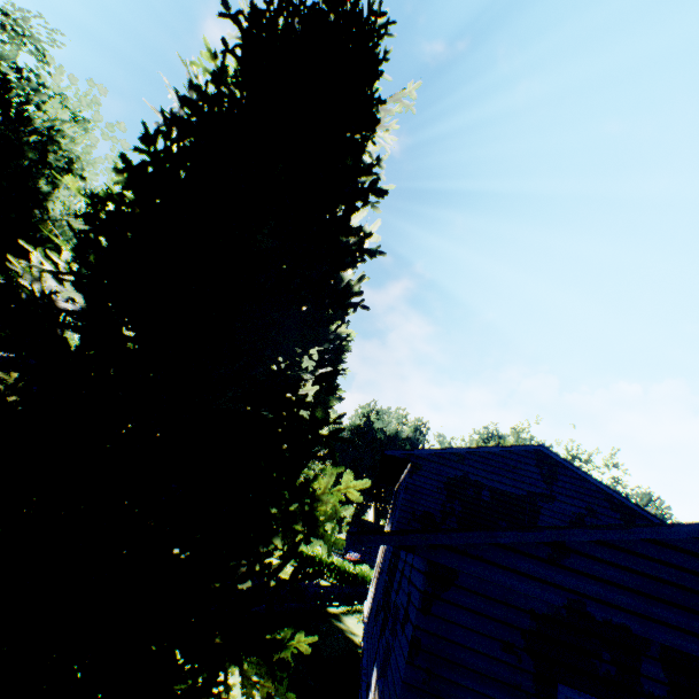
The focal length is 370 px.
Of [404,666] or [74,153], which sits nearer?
[404,666]

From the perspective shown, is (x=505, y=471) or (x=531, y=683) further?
(x=505, y=471)

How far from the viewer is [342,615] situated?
2130 cm

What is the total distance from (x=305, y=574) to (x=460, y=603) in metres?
3.31

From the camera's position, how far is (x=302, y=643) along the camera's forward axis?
4946 millimetres

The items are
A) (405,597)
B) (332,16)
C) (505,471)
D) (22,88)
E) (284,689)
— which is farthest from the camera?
(22,88)

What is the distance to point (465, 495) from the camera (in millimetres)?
15554

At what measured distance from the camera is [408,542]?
18.3 feet

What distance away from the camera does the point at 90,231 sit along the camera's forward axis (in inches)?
173

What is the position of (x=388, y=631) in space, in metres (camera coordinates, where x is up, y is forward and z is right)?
(-6.36, 8.17, 0.87)

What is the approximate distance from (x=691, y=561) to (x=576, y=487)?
35.9 ft

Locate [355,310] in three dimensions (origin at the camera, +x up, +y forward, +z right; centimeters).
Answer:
(70, 673, 10)

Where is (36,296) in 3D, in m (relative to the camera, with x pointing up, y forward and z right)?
(0.56, 3.95, -3.39)

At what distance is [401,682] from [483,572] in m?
1.97

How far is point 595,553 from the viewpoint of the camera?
5861 mm

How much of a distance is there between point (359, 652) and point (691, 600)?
1473 centimetres

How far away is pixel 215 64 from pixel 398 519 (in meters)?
15.8

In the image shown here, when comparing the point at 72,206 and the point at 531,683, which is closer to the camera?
the point at 531,683

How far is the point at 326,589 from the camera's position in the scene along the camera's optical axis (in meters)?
21.2

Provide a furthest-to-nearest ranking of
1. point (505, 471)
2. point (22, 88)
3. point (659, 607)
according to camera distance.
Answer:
1. point (22, 88)
2. point (505, 471)
3. point (659, 607)

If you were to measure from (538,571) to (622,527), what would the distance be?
4.61 ft

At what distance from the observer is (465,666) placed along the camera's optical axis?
5.28 metres

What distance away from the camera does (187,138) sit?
7179 millimetres
